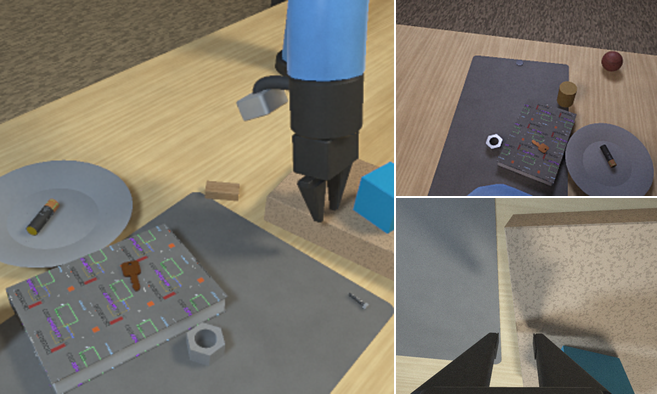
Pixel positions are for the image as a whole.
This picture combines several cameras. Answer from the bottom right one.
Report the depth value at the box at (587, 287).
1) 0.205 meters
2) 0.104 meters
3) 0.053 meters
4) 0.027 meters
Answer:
2
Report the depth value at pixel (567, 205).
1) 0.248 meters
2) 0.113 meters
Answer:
2
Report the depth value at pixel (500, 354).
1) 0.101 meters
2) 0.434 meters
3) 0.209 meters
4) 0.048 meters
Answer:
3
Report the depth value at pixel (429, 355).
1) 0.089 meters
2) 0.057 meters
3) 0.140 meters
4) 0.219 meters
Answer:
4
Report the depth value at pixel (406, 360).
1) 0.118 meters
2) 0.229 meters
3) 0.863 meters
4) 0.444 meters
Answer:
2
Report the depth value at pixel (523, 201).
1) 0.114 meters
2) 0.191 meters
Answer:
1
